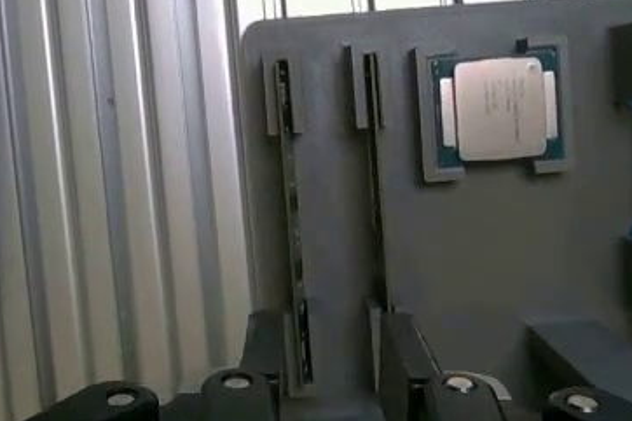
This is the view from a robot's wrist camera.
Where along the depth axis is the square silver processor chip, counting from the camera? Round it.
0.29m.
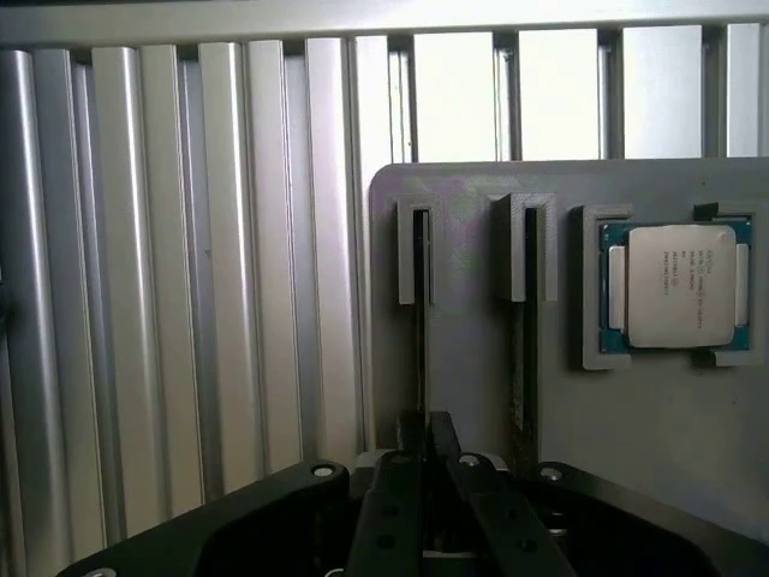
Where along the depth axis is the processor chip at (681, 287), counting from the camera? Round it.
0.16m.
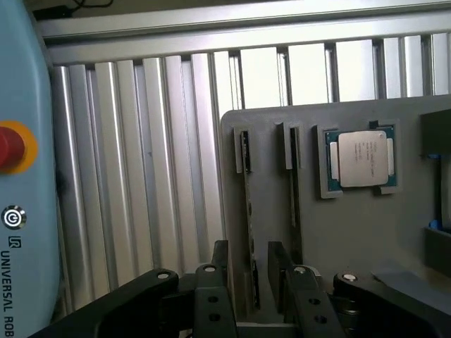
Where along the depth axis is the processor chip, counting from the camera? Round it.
0.21m.
